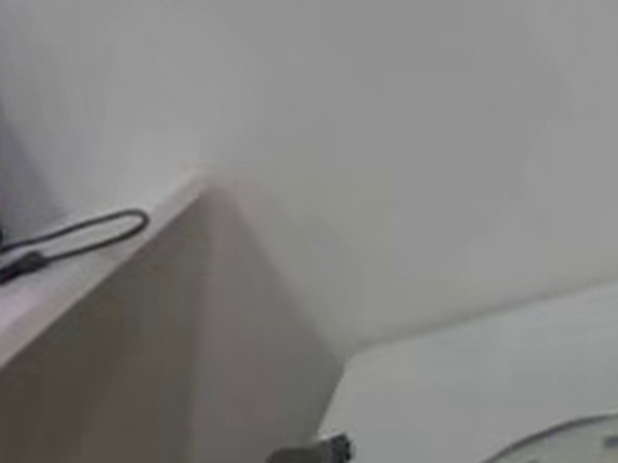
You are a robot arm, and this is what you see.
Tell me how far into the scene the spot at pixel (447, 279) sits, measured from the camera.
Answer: ~70.2cm
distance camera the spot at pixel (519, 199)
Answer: ~65.9cm
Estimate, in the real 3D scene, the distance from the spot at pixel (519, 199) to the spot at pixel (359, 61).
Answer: ~17.4cm
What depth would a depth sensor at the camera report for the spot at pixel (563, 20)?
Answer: ~59.8cm
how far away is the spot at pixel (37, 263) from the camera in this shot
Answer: ~59.0cm
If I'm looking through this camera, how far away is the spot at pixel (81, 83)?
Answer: ~72.5cm
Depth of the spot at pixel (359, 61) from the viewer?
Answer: ~65.4cm
